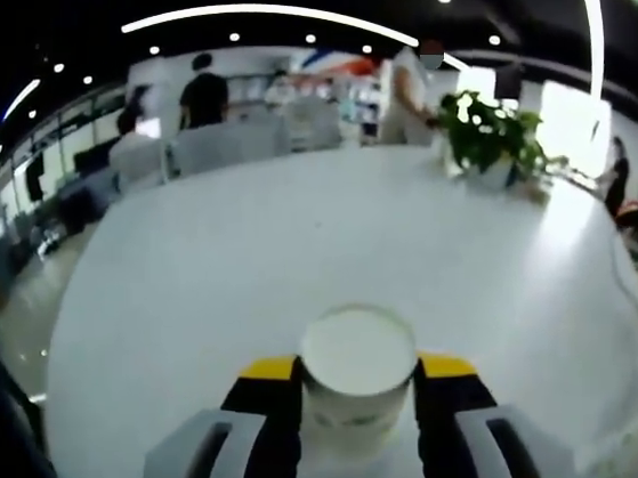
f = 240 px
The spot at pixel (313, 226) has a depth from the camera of 39.5 cm.
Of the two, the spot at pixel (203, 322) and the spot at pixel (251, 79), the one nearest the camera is the spot at pixel (203, 322).
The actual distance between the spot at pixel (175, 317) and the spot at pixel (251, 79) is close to 497.6 cm.
